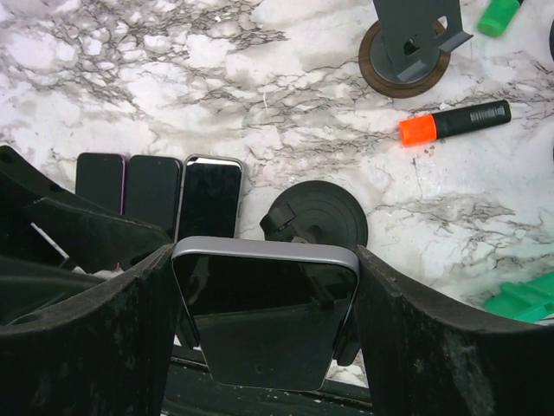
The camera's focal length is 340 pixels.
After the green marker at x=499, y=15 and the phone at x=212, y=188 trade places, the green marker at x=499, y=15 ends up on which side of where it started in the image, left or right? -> left
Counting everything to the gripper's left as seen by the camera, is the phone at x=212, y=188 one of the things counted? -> yes
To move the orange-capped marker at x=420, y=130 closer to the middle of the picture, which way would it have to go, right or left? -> left
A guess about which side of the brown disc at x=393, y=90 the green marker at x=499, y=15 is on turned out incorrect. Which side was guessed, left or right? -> left
